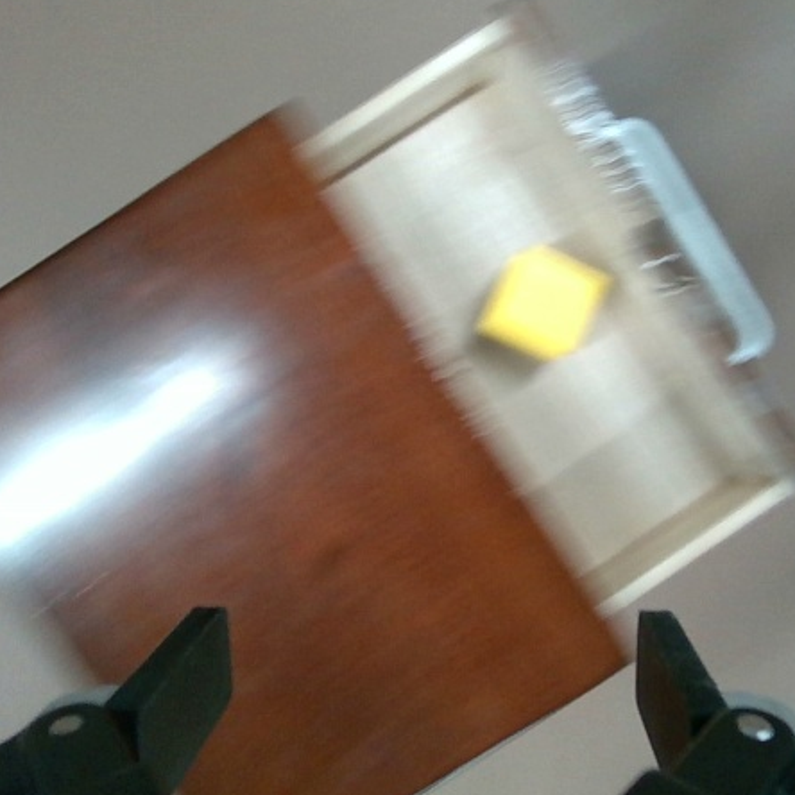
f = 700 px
Question: Please, the length of the drawer at (412,167), in centimeters?
Answer: ~32.8 centimeters

Question: what is distance of the drawer at (412,167) to the camera
(in centimeters)
Answer: ~50.0 centimeters

